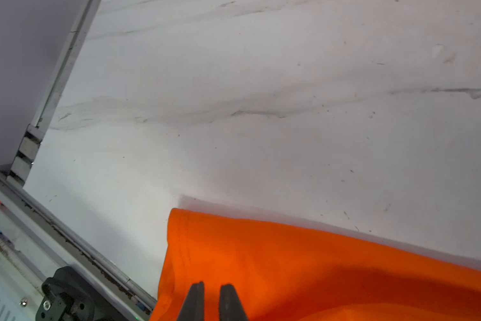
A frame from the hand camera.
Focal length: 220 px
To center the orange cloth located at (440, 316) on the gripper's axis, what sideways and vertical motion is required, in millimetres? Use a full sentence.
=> To line the gripper up with the orange cloth located at (440, 316) in its own frame, it should move 133 mm to the right and 39 mm down.
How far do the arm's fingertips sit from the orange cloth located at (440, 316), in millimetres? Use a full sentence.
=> Right now, the orange cloth located at (440, 316) is 139 mm from the gripper tips.
